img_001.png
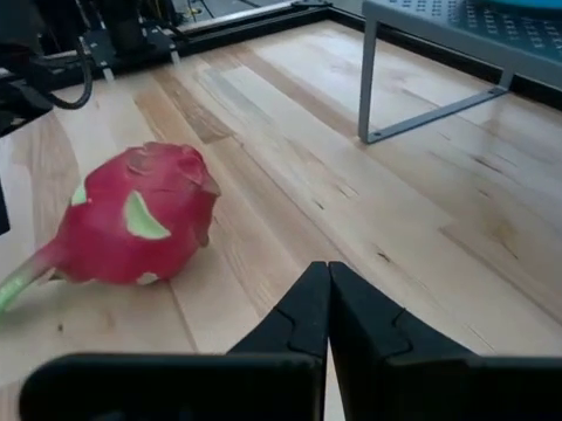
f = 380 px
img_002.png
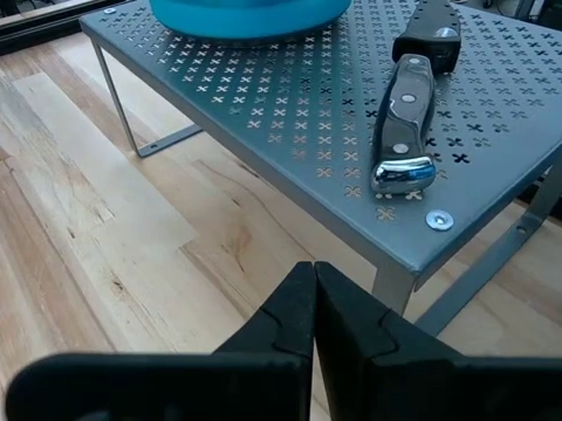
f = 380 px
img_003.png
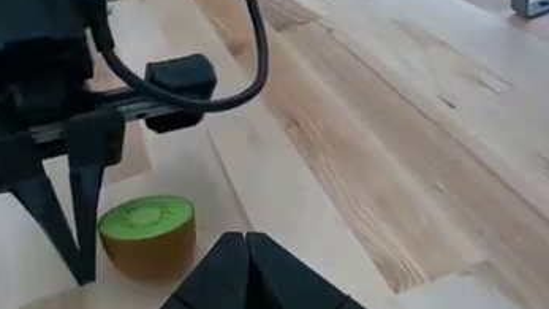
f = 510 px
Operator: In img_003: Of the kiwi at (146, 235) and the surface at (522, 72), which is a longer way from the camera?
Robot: The surface at (522, 72)
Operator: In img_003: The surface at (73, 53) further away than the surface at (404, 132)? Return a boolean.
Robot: False
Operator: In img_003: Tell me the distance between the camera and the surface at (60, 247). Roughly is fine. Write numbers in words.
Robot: Two hundred twenty-eight millimetres
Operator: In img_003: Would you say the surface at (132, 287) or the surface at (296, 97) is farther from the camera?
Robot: The surface at (296, 97)
